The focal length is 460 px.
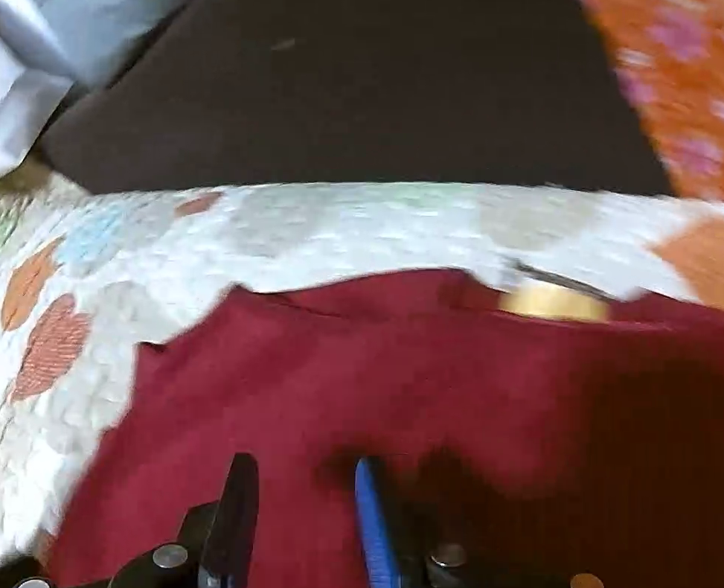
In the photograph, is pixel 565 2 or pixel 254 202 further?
pixel 254 202

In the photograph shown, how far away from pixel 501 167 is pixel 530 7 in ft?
0.370

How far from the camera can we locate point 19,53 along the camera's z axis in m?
0.438

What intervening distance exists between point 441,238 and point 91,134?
1.328 ft

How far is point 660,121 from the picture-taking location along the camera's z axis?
0.228m

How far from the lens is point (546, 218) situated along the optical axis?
24.9cm

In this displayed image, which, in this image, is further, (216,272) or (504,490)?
(216,272)

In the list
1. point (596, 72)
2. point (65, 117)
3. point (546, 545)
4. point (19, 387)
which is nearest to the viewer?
point (546, 545)

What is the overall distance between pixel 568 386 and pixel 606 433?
0.85 inches

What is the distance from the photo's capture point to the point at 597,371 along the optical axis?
146 millimetres

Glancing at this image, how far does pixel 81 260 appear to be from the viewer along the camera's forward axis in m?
0.351

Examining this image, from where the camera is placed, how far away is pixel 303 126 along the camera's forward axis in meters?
0.328

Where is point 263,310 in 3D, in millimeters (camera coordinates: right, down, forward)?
(-47, 8, 215)

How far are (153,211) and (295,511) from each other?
0.327 meters

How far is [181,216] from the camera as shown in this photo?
0.351 meters

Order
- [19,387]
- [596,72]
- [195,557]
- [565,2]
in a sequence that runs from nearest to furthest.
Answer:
[195,557]
[565,2]
[596,72]
[19,387]

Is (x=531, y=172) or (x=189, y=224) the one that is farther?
(x=189, y=224)

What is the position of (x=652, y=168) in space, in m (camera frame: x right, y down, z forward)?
(0.194, -0.088, 0.252)

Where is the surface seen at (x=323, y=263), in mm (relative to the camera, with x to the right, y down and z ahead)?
(-22, -18, 263)

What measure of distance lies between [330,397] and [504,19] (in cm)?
22.9

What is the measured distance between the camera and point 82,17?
0.324 meters

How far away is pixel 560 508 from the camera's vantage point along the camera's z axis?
12.0 centimetres

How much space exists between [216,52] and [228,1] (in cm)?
4.6
